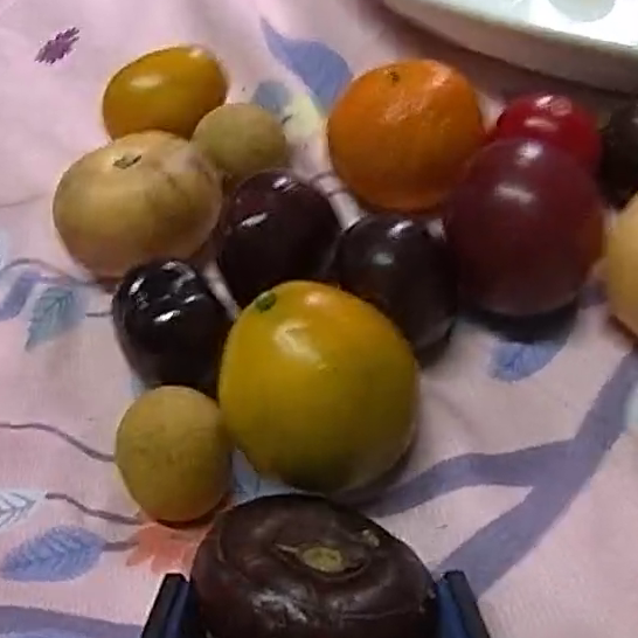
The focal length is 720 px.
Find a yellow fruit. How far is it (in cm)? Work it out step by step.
Location: (318, 383)
Edges: (221, 364), (416, 413)
Apparent size = √((416 − 221)² + (413 − 364)²) = 201 px
Actual size ≈ 3.7 cm
Depth = focal length × actual size / apparent size = 720 × 3.7 / 201 = 13.3 cm
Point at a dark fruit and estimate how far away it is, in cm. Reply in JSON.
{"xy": [312, 600], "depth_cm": 10.6}
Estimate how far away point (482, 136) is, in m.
0.178
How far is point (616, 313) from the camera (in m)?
0.154
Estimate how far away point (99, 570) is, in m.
0.133
